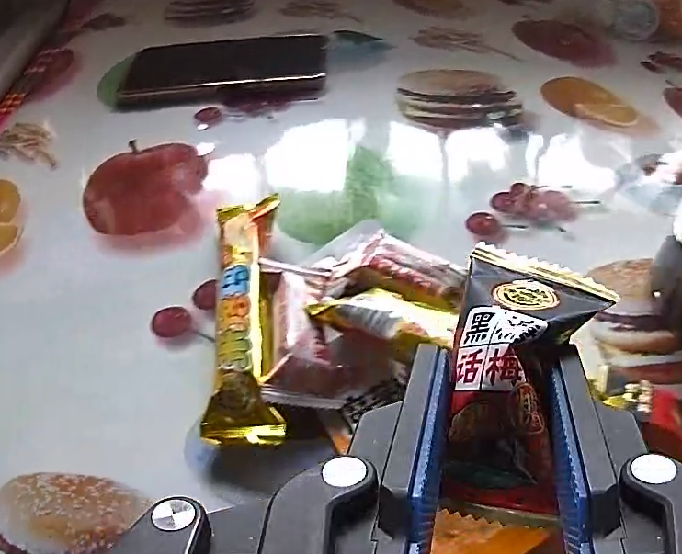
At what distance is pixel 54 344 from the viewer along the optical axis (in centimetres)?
26.1

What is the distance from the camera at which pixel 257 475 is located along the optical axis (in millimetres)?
221

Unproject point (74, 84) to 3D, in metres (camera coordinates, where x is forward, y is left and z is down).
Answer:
(0.413, 0.229, -0.146)

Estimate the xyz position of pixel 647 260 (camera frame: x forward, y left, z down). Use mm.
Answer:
(285, -171, -7)

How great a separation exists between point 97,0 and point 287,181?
0.390 meters

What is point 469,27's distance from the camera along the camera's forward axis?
18.59 inches

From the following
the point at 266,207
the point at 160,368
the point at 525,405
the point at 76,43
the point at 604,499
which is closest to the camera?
the point at 604,499

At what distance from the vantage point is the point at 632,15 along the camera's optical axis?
45.7 cm

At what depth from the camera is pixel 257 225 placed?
0.283m

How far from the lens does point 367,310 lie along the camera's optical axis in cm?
23.3

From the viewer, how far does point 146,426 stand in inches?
9.23

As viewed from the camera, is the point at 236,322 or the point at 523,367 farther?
the point at 236,322

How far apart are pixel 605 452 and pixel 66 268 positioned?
291mm

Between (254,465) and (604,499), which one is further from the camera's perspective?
(254,465)

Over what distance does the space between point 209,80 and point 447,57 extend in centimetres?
19.3

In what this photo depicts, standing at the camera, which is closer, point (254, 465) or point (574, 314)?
point (574, 314)

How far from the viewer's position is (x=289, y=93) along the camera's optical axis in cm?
39.4

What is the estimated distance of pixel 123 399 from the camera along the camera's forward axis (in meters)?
0.243

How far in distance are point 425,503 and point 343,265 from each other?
0.669 ft

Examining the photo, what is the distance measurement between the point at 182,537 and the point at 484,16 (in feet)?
1.732

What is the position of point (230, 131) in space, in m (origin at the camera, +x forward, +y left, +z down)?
(0.365, 0.077, -0.093)

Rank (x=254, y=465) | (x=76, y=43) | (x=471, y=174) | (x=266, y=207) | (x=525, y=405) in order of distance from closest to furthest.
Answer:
1. (x=525, y=405)
2. (x=254, y=465)
3. (x=266, y=207)
4. (x=471, y=174)
5. (x=76, y=43)
